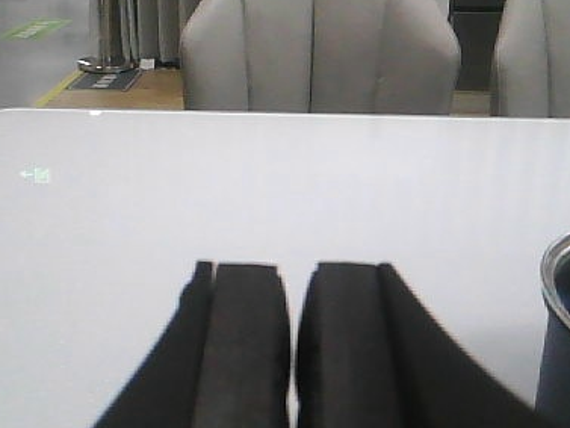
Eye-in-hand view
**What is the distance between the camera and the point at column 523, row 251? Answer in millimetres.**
About 573 millimetres.

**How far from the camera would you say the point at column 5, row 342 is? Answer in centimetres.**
About 45.3 centimetres.

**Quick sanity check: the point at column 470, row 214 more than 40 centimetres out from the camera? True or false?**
True.

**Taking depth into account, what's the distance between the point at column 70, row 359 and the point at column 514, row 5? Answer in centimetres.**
About 102.1 centimetres.

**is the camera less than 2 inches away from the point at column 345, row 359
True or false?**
False.

